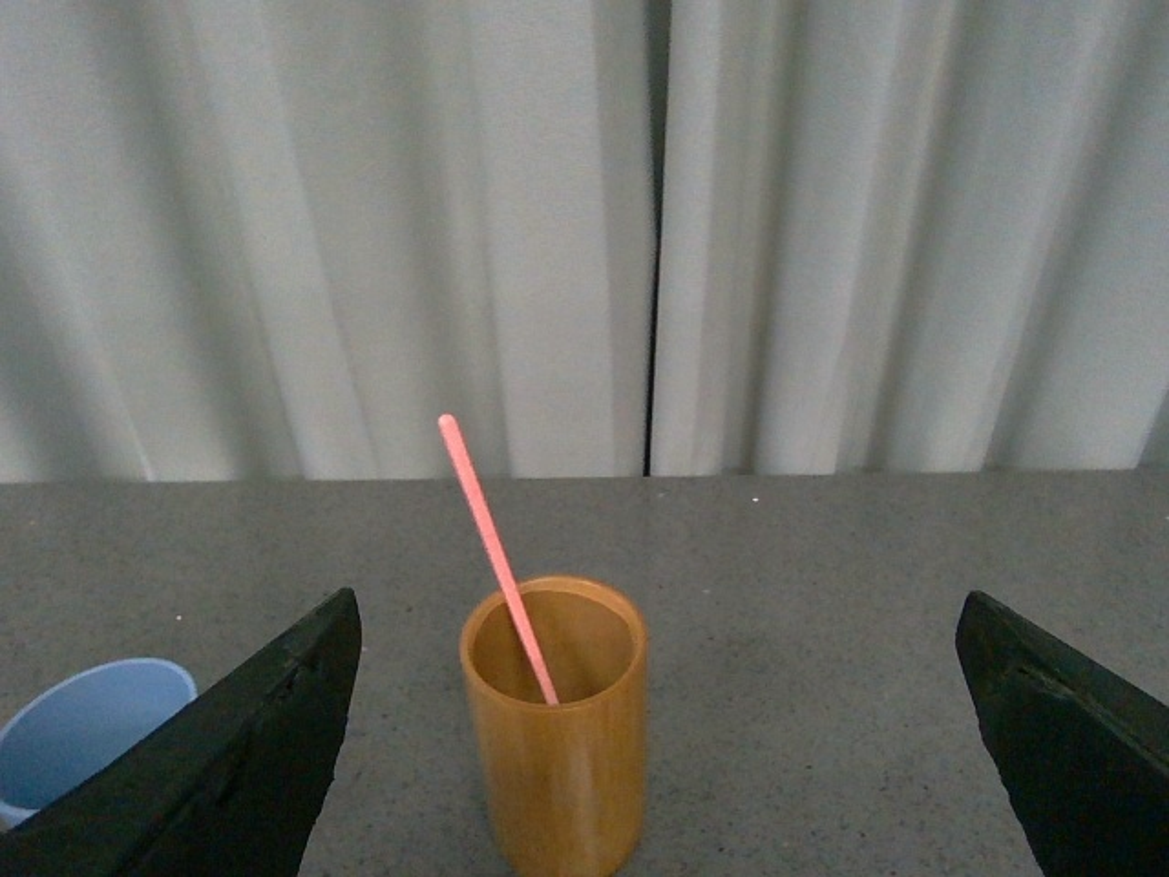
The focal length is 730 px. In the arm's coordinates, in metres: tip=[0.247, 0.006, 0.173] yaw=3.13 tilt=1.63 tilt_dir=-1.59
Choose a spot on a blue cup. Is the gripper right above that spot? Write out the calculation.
Blue cup: at (95, 713)
Spot straight below the gripper: below the picture
Offset right in the picture ≈ -0.240 m
Offset up in the picture ≈ 0.162 m
Picture right, in the arm's axes = (cos(yaw), sin(yaw)) = (cos(3.13), sin(3.13)) = (-1.000, 0.012)
Picture up, in the arm's axes = (-sin(yaw), cos(yaw)) = (-0.012, -1.000)
Move = offset right × picture right + offset up × picture up = -0.240 × (-1.000, 0.012) + 0.162 × (-0.012, -1.000) = (0.238, -0.165) m
Target = tip + move = (0.247, 0.006) + (0.238, -0.165) = (0.485, -0.159) m
Length of the move = √(0.238² + (-0.165)²) = 0.290 m
Lined up (within 0.02 m)? 0.290 ≥ 0.02, so no
